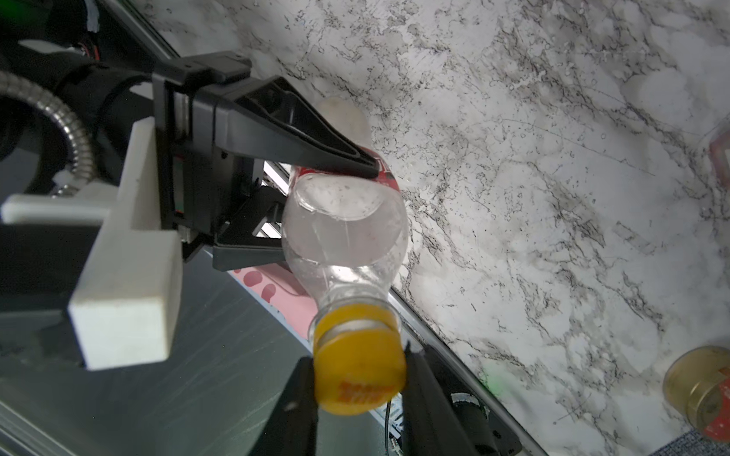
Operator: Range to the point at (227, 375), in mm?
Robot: Depth: 390 millimetres.
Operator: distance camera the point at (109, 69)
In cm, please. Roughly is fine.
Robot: The point at (109, 69) sits about 15 centimetres away.
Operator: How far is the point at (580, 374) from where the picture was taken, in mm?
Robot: Maybe 383 millimetres.
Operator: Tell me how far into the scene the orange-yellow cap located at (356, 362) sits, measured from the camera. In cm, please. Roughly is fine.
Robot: Estimated at 8 centimetres.
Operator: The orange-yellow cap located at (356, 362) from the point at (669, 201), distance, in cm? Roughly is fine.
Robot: I'd say 41 centimetres.
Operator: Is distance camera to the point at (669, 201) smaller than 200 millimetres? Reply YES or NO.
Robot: NO.
